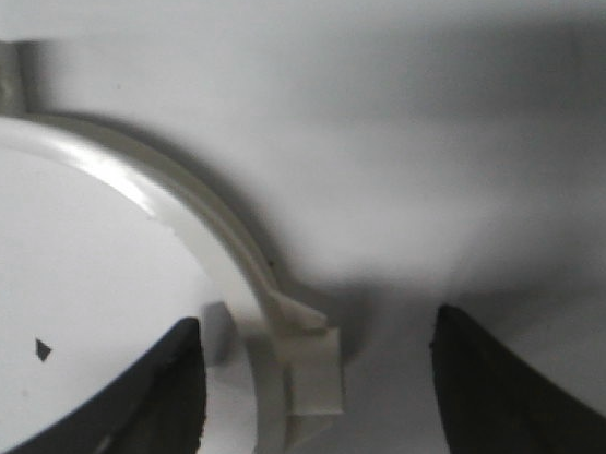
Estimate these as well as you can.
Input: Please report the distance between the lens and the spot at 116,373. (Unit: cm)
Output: ~13.7 centimeters
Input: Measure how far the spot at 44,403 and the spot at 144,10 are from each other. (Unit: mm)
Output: ~99 millimeters
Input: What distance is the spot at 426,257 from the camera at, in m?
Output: ~0.127 meters
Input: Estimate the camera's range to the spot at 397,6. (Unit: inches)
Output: ~4.6 inches
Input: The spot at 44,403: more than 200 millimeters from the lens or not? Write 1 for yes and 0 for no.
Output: 0
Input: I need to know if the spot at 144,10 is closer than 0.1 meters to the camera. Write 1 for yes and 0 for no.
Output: 0
